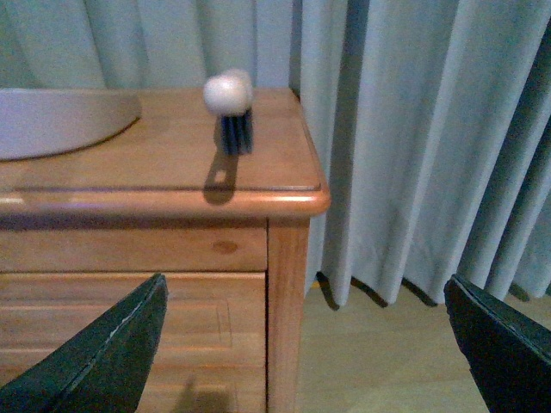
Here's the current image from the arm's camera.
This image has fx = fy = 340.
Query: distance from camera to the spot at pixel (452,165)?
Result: around 72.6 centimetres
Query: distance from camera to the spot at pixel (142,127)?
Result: around 43.5 centimetres
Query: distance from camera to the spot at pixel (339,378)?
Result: around 81.4 centimetres
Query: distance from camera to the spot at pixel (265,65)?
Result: around 63.6 centimetres
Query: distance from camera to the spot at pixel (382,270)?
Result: around 88.0 centimetres
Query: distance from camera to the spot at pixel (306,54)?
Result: around 58.2 centimetres
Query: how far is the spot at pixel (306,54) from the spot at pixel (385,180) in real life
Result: around 32.4 centimetres
